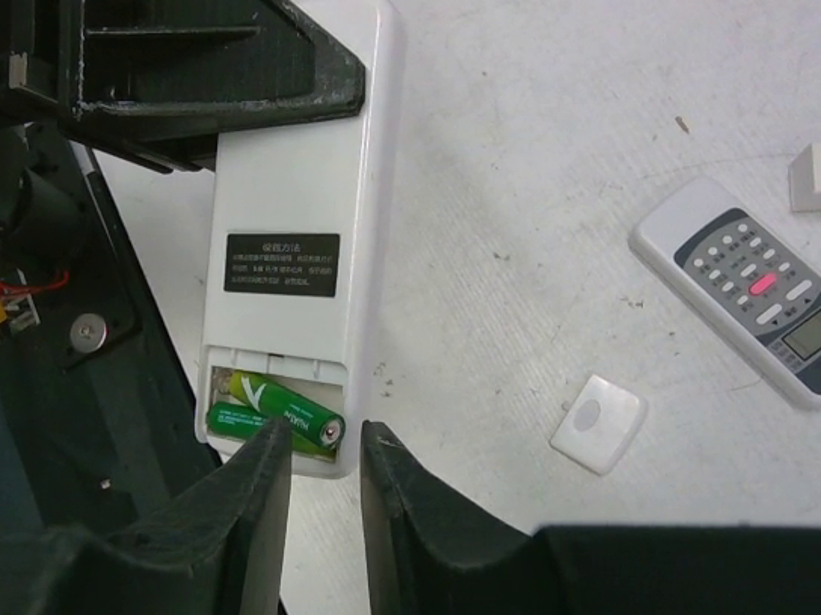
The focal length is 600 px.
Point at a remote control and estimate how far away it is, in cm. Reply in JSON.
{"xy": [746, 282], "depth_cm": 30.8}
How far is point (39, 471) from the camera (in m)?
0.413
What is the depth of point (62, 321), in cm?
42.3
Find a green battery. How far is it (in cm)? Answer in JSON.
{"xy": [313, 421], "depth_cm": 16.0}
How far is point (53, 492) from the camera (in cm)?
40.7
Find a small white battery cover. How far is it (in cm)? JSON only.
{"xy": [598, 430], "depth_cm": 32.5}
